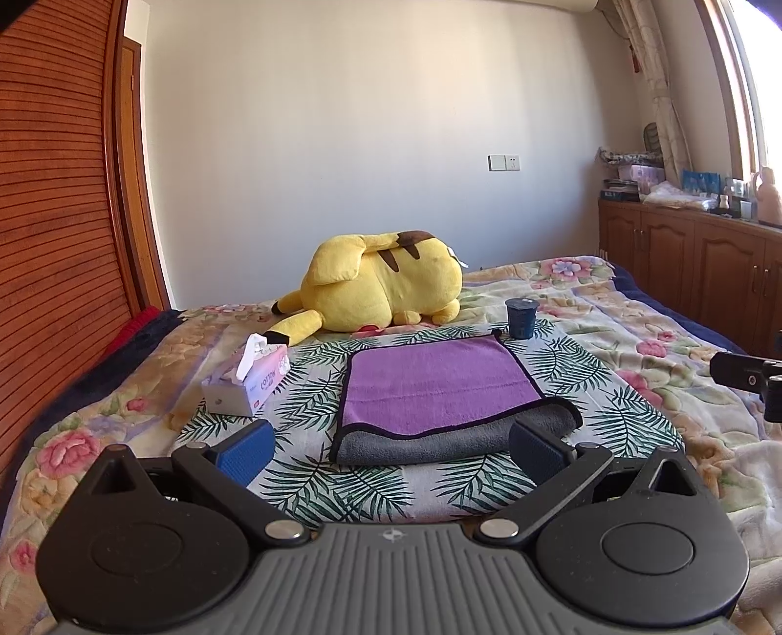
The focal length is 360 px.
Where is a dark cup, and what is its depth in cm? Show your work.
Position in the image: (522, 309)
Edges: (522, 298), (522, 339)
Span in the image = 339 - 298 = 41 px
Actual span ≈ 7.8 cm
Distance = focal length * actual span / span in the image = 360 * 7.8 / 41 = 68.5 cm
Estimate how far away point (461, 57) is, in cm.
141.9
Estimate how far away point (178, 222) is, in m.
1.642
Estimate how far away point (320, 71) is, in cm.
141.6
